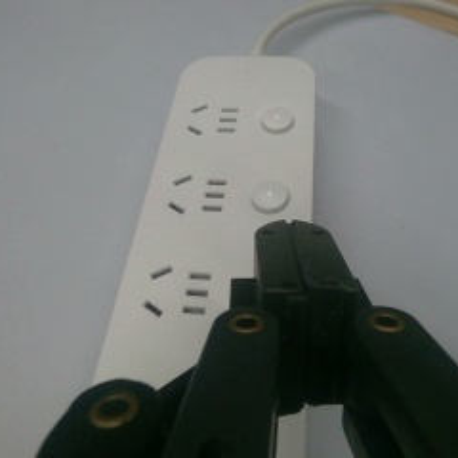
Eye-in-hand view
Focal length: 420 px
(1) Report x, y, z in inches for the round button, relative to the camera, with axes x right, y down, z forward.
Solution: (0.4, -0.5, 6.4)
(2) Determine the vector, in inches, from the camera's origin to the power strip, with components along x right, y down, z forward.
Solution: (-0.3, -0.6, 6.6)
